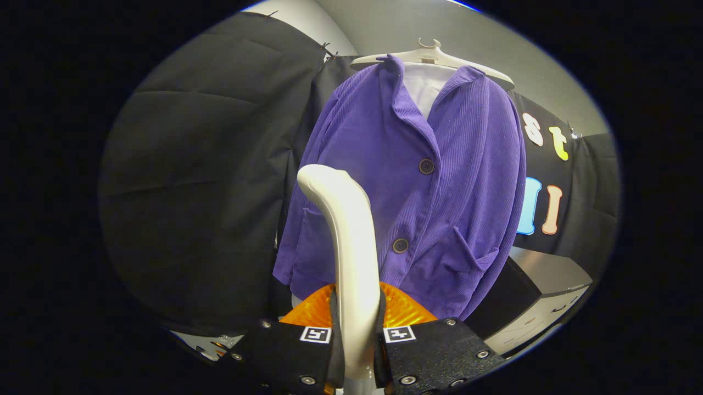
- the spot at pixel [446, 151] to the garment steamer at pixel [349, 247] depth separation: 9.7 cm
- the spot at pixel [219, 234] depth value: 52.6 cm
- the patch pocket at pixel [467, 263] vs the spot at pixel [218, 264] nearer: The patch pocket at pixel [467, 263]
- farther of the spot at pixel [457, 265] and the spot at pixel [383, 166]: The spot at pixel [383, 166]
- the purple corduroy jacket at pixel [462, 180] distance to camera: 20.3 cm
